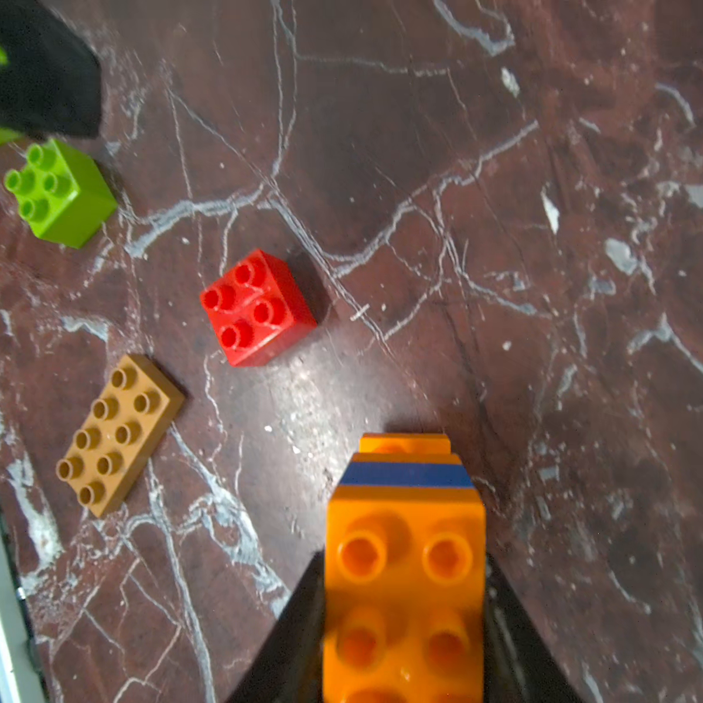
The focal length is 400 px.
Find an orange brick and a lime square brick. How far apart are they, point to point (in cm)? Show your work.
Orange brick: pixel (133, 408), depth ≈ 17.0 cm
Lime square brick: pixel (67, 203), depth ≈ 17.8 cm
Difference in the image plane ≈ 9.2 cm
Depth difference = 17.8 - 17.0 = 0.8 cm
Straight-line distance = √(difference in the image plane² + depth difference²) = √(9.2² + 0.8²) = 9.2 cm
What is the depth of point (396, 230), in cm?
15.8
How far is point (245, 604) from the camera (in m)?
0.168
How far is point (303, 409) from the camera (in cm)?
16.5
